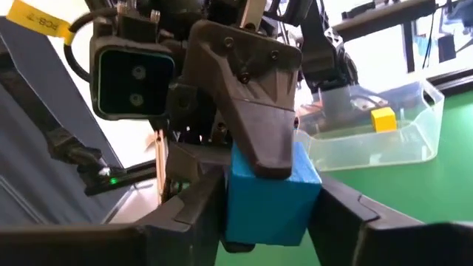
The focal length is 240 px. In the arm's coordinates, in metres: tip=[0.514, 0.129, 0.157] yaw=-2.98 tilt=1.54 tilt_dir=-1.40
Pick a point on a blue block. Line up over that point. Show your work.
Blue block: at (270, 205)
Where the gripper would land: (264, 174)
Error right in the image: about 0.002 m
Error up in the image: about -0.027 m
Image right, in the arm's axes = (cos(yaw), sin(yaw)) = (cos(-2.98), sin(-2.98)) = (-0.987, -0.161)
Image up, in the arm's axes = (-sin(yaw), cos(yaw)) = (0.161, -0.987)
Move = error right * image right + error up * image up = 0.002 * (-0.987, -0.161) + (-0.027) * (0.161, -0.987) = (-0.006, 0.026) m
New position = tip + move = (0.514, 0.129) + (-0.006, 0.026) = (0.508, 0.155) m
Length of the move = sqrt((-0.006)^2 + 0.026^2) = 0.027 m
Lined up before moving (within 0.02 m)? 0.027 >= 0.02, so no
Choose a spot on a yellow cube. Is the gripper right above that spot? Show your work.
Yellow cube: at (383, 115)
Where the gripper would land: (264, 174)
Error right in the image: about 0.189 m
Error up in the image: about 0.279 m
Image right, in the arm's axes = (cos(yaw), sin(yaw)) = (cos(-2.98), sin(-2.98)) = (-0.987, -0.161)
Image up, in the arm's axes = (-sin(yaw), cos(yaw)) = (0.161, -0.987)
Move = error right * image right + error up * image up = 0.189 * (-0.987, -0.161) + 0.279 * (0.161, -0.987) = (-0.142, -0.306) m
New position = tip + move = (0.514, 0.129) + (-0.142, -0.306) = (0.372, -0.177) m
Length of the move = sqrt((-0.142)^2 + (-0.306)^2) = 0.337 m
Lined up (within 0.02 m)? 0.337 >= 0.02, so no
